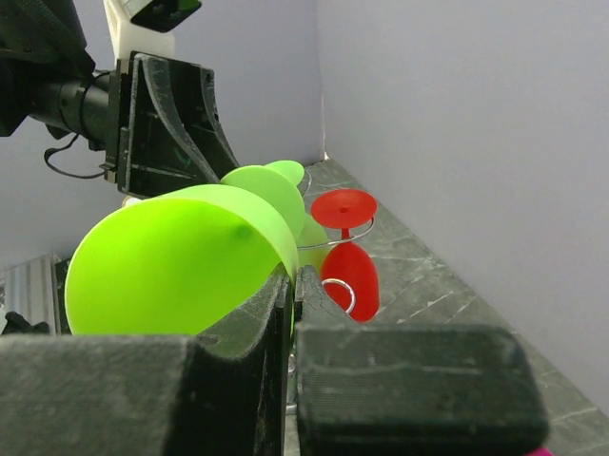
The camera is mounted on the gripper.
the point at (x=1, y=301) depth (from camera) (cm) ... 76.2
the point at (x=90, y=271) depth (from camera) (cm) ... 14.1
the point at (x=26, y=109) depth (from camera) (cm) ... 29.4
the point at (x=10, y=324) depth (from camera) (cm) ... 57.3
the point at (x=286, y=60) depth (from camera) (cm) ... 84.4
